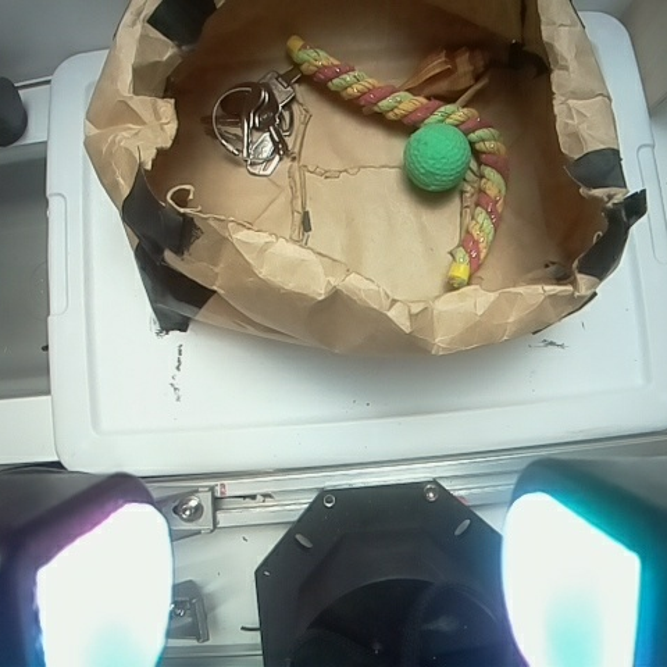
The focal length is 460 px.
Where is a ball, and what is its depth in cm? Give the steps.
Location: (437, 157)
Endpoints: (403, 158), (471, 158)
Apparent size = 471 - 403 = 68 px
Physical size: about 4.4 cm
Distance = focal length * physical size / apparent size = 460 * 4.4 / 68 = 29.8 cm
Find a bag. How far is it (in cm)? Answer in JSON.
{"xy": [318, 278], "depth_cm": 20.2}
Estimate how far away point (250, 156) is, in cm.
32.2
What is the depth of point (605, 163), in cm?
20.3
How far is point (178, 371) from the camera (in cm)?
31.2
